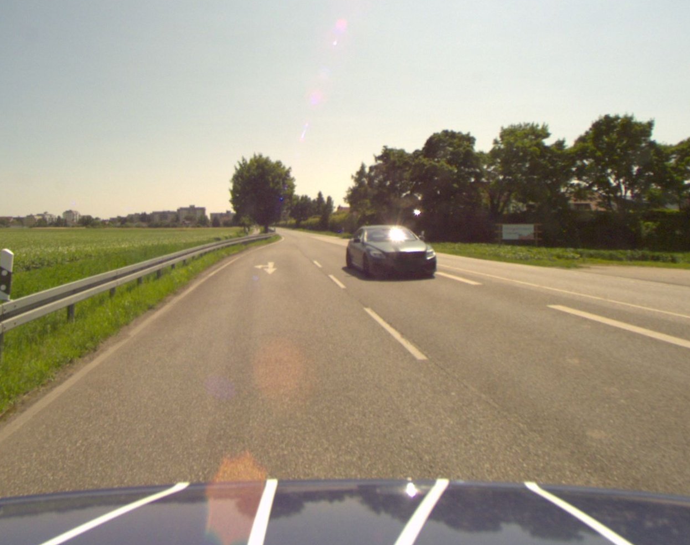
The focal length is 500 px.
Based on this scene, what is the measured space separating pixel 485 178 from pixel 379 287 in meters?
54.3

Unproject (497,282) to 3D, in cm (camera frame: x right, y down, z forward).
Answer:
(374, 21, 1366)

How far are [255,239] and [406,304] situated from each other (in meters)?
30.4

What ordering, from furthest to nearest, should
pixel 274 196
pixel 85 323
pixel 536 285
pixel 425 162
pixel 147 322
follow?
pixel 274 196
pixel 425 162
pixel 536 285
pixel 147 322
pixel 85 323

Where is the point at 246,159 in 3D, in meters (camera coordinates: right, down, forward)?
(-14.16, -15.71, 68.13)

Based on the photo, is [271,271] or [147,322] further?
[271,271]

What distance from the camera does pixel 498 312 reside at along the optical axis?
30.4ft

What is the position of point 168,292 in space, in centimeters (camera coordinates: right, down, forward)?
(-408, 47, 1108)

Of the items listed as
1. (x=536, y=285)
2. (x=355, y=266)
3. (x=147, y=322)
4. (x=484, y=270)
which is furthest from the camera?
(x=484, y=270)

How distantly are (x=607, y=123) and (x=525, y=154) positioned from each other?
11039mm

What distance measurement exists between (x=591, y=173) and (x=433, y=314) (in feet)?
180

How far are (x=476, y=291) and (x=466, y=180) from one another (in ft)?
143

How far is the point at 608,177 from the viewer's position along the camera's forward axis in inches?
2487

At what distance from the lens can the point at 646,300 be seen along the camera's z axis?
1124 centimetres

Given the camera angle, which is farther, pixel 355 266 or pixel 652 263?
pixel 652 263

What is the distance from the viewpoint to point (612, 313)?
9422 millimetres

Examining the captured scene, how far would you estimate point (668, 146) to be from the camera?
5831cm

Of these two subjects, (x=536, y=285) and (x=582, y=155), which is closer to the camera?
(x=536, y=285)

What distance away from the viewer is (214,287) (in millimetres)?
13293

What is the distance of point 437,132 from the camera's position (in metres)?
58.2

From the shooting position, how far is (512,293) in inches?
456

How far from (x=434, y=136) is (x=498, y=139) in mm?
7838

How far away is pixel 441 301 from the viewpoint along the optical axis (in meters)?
10.6
